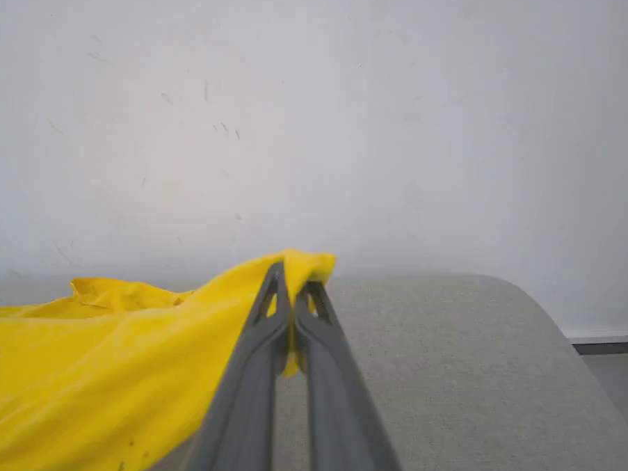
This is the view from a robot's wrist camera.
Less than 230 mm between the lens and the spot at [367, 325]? nope
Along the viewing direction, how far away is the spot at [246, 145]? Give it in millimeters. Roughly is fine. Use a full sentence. The distance between the lens and the spot at [246, 145] is 541 mm.
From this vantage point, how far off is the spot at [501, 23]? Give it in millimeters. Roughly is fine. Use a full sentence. The estimated depth of the spot at [501, 23] from the camera is 448 mm.
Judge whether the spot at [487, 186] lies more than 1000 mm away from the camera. nope
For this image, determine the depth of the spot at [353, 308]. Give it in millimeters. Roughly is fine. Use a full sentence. From where the picture was taken, the spot at [353, 308] is about 464 mm away.
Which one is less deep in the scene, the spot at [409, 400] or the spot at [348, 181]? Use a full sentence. Out of the spot at [409, 400] and the spot at [348, 181], closest to the camera is the spot at [409, 400].
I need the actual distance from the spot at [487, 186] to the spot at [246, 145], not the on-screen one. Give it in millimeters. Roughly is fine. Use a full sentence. distance from the spot at [487, 186] to the spot at [246, 145] is roughly 406 mm
